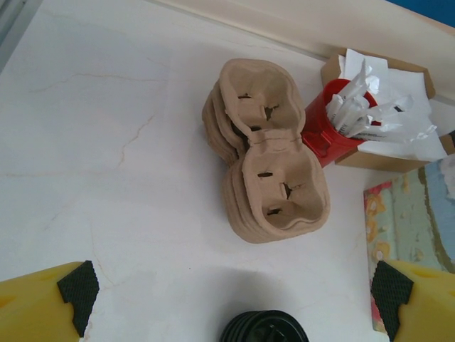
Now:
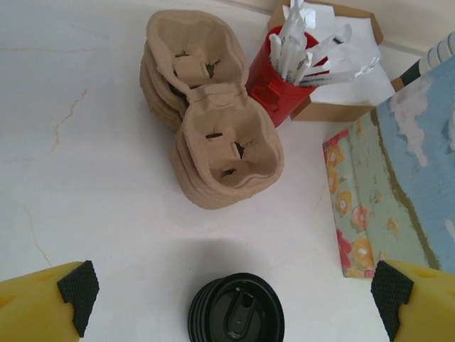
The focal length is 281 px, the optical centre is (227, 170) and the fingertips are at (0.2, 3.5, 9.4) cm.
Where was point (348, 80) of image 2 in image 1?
[402, 142]
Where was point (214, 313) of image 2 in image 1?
out of view
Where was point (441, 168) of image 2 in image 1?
out of view
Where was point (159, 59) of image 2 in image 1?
[228, 103]
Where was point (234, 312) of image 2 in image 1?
out of view
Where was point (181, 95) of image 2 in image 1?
[242, 136]
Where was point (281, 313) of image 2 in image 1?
out of view
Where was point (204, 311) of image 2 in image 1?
[239, 341]
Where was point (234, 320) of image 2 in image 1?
out of view
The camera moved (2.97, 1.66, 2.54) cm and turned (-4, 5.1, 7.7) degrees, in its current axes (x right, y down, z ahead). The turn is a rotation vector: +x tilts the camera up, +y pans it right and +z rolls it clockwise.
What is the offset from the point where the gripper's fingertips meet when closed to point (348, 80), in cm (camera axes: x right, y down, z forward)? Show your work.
Same point in image 1: (402, 142)
Lens distortion: small
Without the rotation = (402, 142) rotated by (4, -5.1, -7.7) degrees = (365, 103)
Disparity in y = 103 - 80 = 23 px
Pixels from centre = 103 - 170 = -67 px
Depth = (focal length × move down - pixels from centre × move ahead) / disparity = (281 × 1.66 - (-67) × 2.54) / 23 = (466.46 - (-170.18)) / 23 = 636.64 / 23 = 27.7 cm
Right of the camera = (x - centre x) × depth / focal length = (348 - 227) × 27.7 / 281 = 11.9 cm
Down from the camera = (y - centre y) × depth / focal length = (80 - 170) × 27.7 / 281 = -8.9 cm
From the fingertips = (right, down, depth) - fingertips = (11.9, -8.9, 27.7) - (0.2, 3.5, 9.4) = (11.7, -12.4, 18.3) cm
Between the fingers? no
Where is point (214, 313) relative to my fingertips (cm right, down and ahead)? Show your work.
Same point in image 1: out of view, so can't triangulate
Depth by eye ≈ 28.3 cm
Right of the camera = (x - centre x) × depth / focal length = (214 - 227) × 28.3 / 281 = -1.3 cm
Down from the camera = (y - centre y) × depth / focal length = (313 - 170) × 28.3 / 281 = 14.4 cm
From the fingertips = (right, down, depth) - fingertips = (-1.3, 14.4, 28.3) - (0.2, 3.5, 9.4) = (-1.5, 10.9, 18.9) cm
Between the fingers? no
